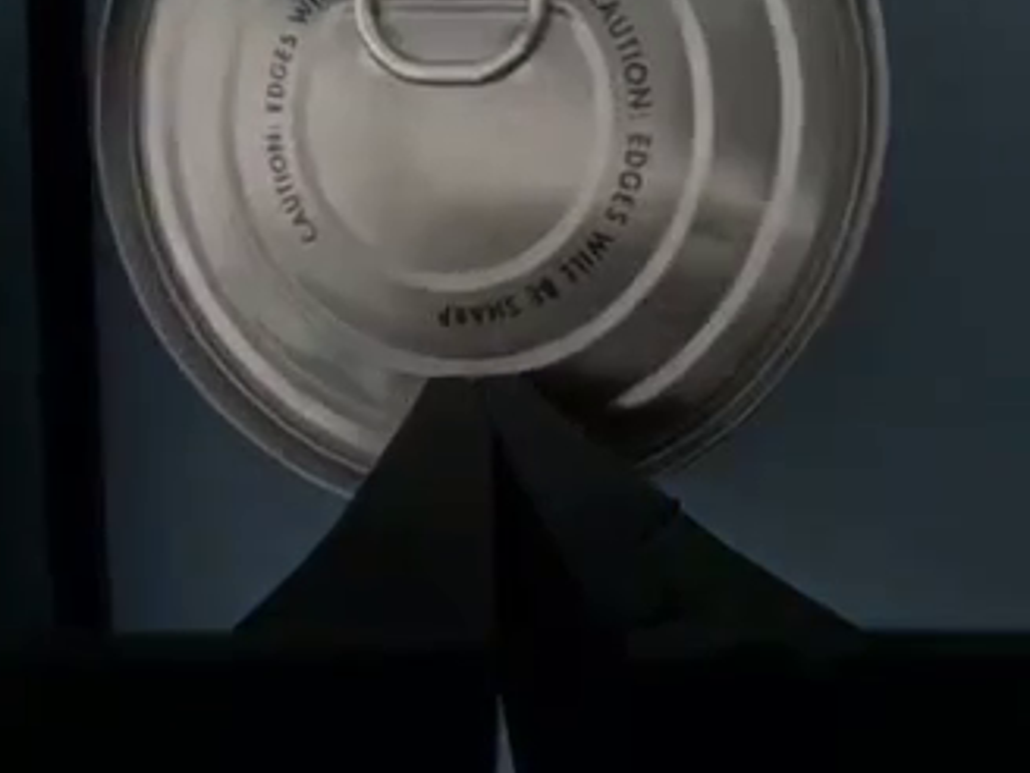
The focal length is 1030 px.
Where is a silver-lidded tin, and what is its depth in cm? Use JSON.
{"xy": [491, 48], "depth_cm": 10.6}
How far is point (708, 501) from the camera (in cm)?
12.9
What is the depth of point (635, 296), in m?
0.104
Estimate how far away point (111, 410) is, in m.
0.164
